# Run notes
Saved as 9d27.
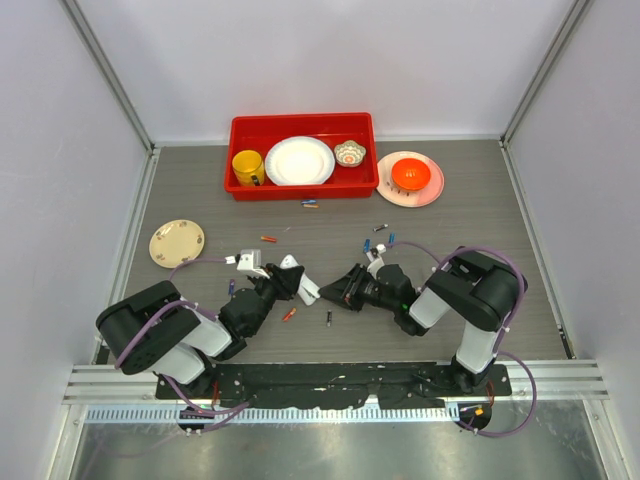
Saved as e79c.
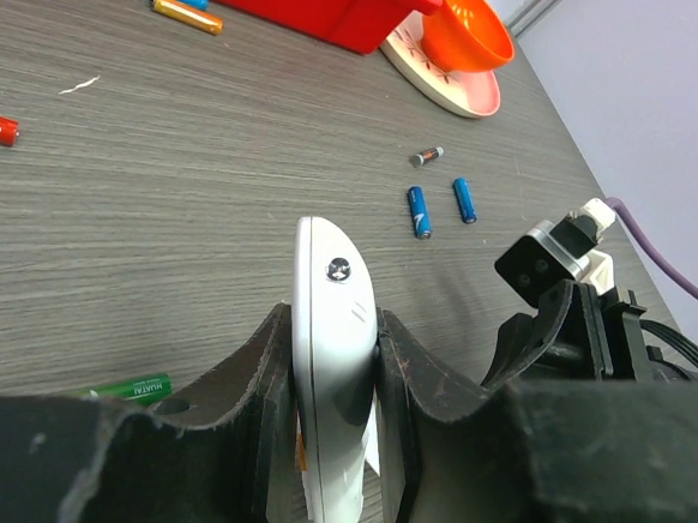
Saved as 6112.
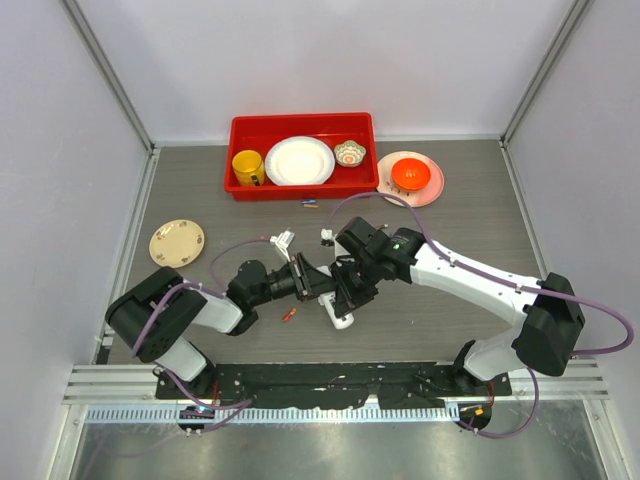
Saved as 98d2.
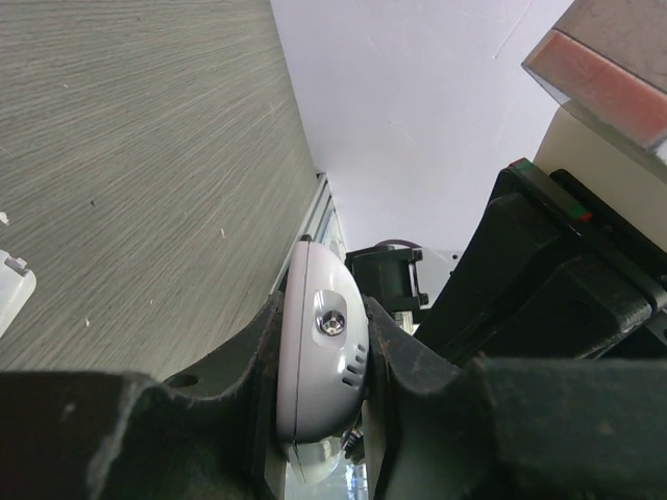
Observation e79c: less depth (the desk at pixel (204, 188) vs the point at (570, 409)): The point at (570, 409)
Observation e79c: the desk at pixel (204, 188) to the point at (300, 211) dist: 2 inches
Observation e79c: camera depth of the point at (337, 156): 13 inches
